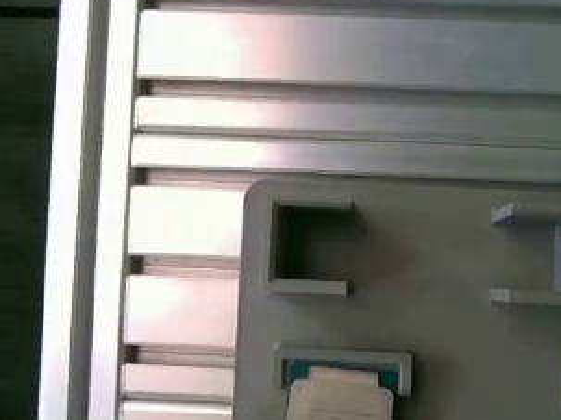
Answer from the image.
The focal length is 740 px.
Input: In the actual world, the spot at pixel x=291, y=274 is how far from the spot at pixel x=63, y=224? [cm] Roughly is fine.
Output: 11 cm
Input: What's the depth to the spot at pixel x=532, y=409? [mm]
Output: 304 mm
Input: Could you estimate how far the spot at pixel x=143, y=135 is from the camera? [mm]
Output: 339 mm
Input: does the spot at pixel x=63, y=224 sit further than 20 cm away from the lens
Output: yes
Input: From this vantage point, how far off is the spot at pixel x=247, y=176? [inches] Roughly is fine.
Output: 13 in
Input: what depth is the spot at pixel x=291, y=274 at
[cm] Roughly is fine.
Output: 32 cm
